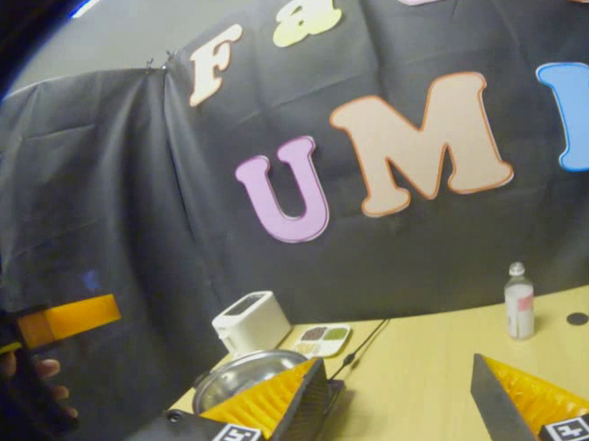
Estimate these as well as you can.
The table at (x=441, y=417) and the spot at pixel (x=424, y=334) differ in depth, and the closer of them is the table at (x=441, y=417).
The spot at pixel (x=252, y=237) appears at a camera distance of 33.6 inches.
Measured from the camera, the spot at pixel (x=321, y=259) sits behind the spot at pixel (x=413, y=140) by 7.2 inches.
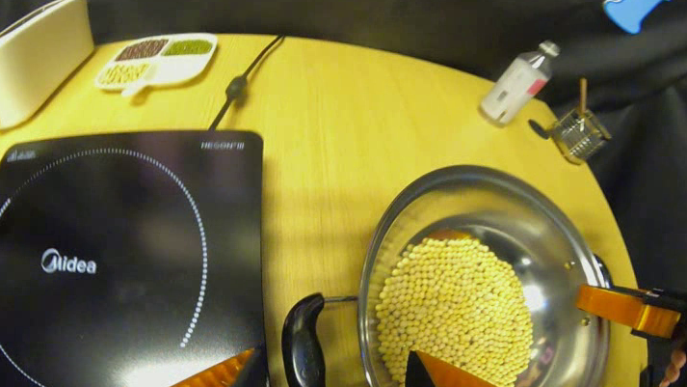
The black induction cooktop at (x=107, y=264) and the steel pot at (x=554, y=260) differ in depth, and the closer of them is the black induction cooktop.
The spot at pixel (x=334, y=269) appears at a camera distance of 9.2 inches.
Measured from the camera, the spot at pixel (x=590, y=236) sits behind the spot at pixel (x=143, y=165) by 6.9 inches.
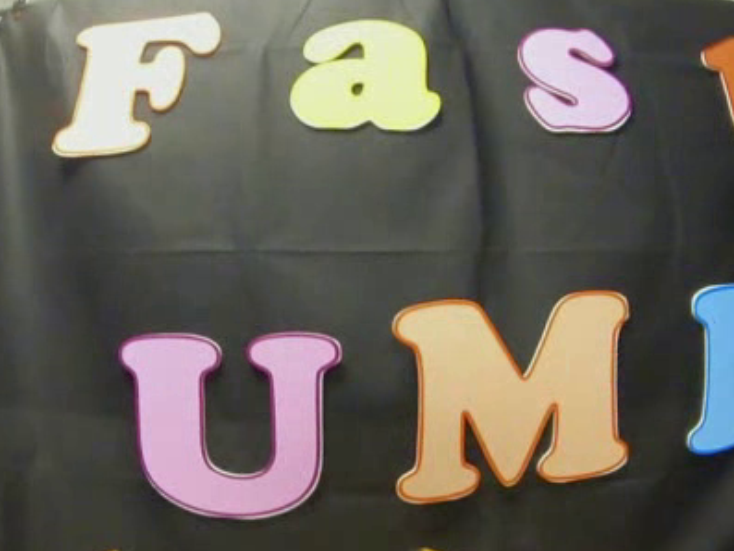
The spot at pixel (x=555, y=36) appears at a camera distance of 34.9 inches.
